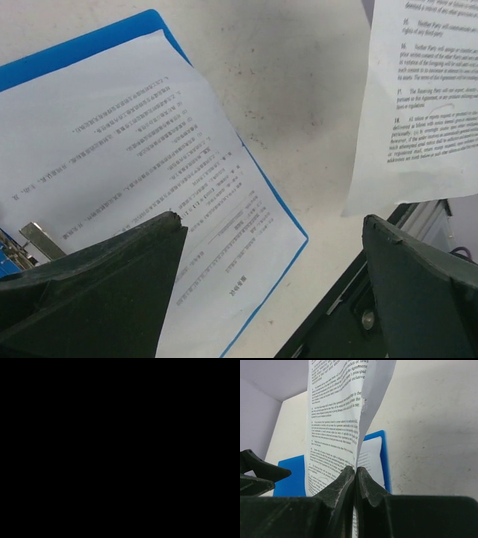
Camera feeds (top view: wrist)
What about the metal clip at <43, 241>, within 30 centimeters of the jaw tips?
Yes
